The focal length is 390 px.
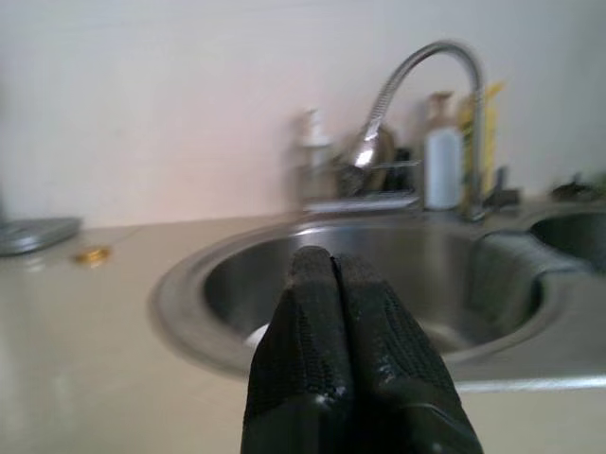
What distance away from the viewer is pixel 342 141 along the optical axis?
0.658m

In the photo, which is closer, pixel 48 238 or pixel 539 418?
pixel 539 418

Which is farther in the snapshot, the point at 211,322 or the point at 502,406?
the point at 211,322

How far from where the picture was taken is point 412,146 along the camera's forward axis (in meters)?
0.661

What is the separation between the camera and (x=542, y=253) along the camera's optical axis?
16.54 inches

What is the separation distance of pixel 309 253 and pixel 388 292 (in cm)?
2.3

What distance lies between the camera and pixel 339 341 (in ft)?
0.208

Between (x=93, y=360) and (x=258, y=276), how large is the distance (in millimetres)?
271

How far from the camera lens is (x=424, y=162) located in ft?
2.054

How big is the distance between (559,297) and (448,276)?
215 mm

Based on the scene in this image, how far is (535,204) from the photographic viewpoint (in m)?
0.636

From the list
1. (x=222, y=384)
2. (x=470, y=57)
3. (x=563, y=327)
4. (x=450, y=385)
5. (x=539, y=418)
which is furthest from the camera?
(x=470, y=57)

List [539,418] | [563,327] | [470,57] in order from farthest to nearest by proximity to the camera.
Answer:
[470,57] → [563,327] → [539,418]

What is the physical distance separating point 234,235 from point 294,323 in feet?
1.742

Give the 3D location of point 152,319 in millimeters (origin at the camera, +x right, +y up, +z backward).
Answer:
(-137, -84, -346)

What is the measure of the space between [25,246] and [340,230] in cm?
47.7

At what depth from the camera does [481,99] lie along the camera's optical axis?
541mm

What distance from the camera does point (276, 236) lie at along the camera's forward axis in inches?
22.71

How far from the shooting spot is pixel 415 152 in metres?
0.648

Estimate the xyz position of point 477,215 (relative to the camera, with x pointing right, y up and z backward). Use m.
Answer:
(0.254, 0.016, -0.570)

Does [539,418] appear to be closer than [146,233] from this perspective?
Yes

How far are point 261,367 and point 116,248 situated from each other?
0.578 m

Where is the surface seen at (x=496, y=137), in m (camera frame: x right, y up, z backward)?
(0.324, 0.150, -0.656)
